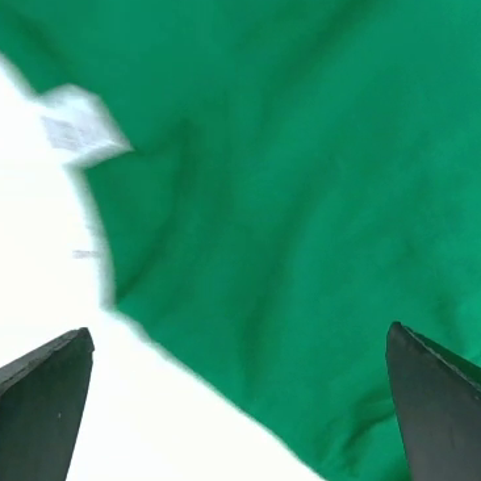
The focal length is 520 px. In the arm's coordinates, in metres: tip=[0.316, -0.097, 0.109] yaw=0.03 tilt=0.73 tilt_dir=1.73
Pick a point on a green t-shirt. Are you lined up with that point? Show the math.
Green t-shirt: at (376, 142)
Spot straight below the gripper: (263, 284)
Error right in the picture ≈ 0.051 m
Error up in the picture ≈ 0.065 m
Picture right, in the arm's axes = (cos(yaw), sin(yaw)) = (cos(0.03), sin(0.03)) = (1.000, 0.030)
Picture up, in the arm's axes = (-sin(yaw), cos(yaw)) = (-0.030, 1.000)
Move = error right · picture right + error up · picture up = 0.051 · (1.000, 0.030) + 0.065 · (-0.030, 1.000) = (0.049, 0.067) m
Target = tip + move = (0.316, -0.097) + (0.049, 0.067) = (0.365, -0.030) m
Length of the move = √(0.049² + 0.067²) = 0.083 m
Lined up (within 0.02 m)? 0.083 ≥ 0.02, so no
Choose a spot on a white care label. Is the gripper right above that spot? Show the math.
White care label: at (82, 130)
Spot straight below the gripper: (263, 284)
Error right in the picture ≈ -0.086 m
Error up in the picture ≈ 0.074 m
Picture right, in the arm's axes = (cos(yaw), sin(yaw)) = (cos(0.03), sin(0.03)) = (1.000, 0.030)
Picture up, in the arm's axes = (-sin(yaw), cos(yaw)) = (-0.030, 1.000)
Move = error right · picture right + error up · picture up = -0.086 · (1.000, 0.030) + 0.074 · (-0.030, 1.000) = (-0.088, 0.071) m
Target = tip + move = (0.316, -0.097) + (-0.088, 0.071) = (0.228, -0.026) m
Length of the move = √((-0.088)² + 0.071²) = 0.113 m
Lined up (within 0.02 m)? 0.113 ≥ 0.02, so no
